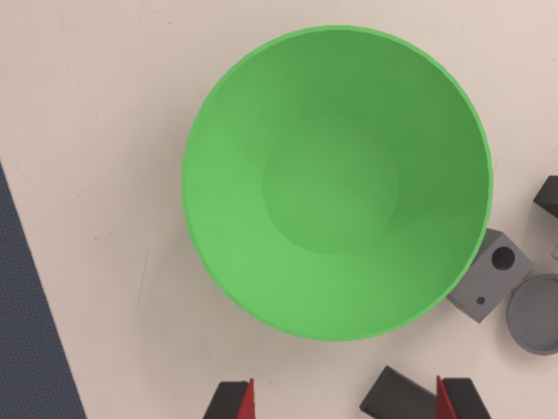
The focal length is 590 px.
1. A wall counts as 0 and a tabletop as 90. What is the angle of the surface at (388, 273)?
Approximately 45°.
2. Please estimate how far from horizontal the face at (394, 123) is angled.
Approximately 42°.
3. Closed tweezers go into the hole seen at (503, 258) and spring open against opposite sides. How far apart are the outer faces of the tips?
Approximately 0.8 inches.
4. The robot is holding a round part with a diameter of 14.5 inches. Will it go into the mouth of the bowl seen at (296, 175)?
Nope.
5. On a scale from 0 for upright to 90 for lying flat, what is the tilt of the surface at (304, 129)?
Approximately 90°.
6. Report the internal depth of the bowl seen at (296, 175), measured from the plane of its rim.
Approximately 2.7 inches.
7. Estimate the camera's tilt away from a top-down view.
Approximately 4°.
